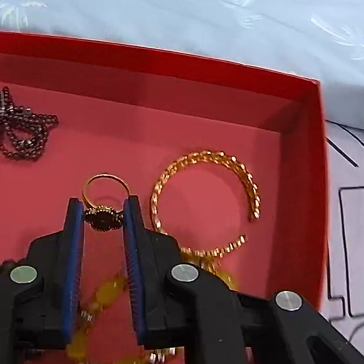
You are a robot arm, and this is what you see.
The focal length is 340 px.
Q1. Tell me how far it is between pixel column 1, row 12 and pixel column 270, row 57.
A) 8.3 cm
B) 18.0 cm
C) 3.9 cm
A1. B

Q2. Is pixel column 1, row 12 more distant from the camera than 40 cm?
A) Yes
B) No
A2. B

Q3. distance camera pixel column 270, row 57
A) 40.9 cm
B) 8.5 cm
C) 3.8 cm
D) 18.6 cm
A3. D

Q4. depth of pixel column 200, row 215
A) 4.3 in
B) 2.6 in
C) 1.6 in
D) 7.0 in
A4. D

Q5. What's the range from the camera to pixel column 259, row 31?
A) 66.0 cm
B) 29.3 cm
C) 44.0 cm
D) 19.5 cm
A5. D

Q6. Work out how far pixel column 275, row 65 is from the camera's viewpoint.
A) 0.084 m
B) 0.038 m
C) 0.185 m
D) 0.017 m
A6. C

